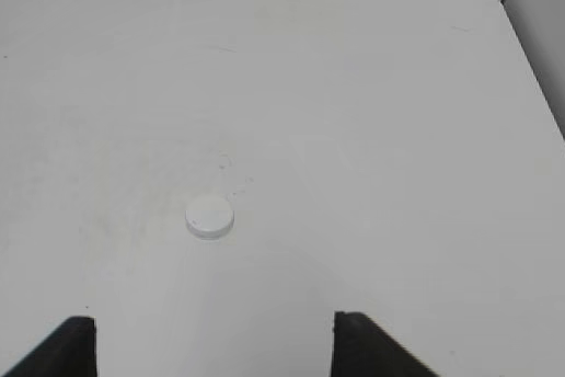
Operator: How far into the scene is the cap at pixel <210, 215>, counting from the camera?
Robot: 43.7 centimeters.
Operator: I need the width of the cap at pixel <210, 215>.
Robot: 3.9 centimeters.
